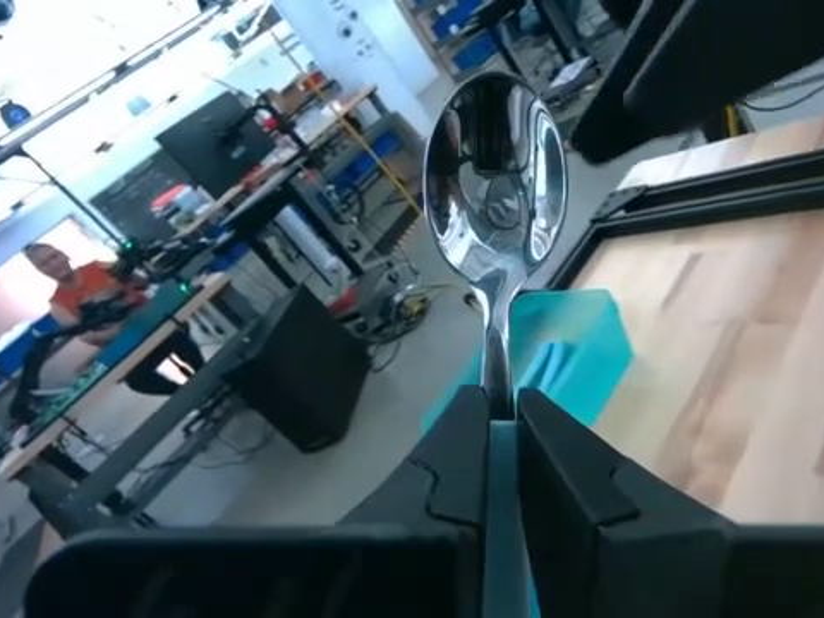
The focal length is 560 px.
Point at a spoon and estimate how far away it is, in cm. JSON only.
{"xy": [496, 162], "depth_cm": 11.7}
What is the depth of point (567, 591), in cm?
6.8
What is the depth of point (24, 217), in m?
3.597
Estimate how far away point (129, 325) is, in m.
2.574
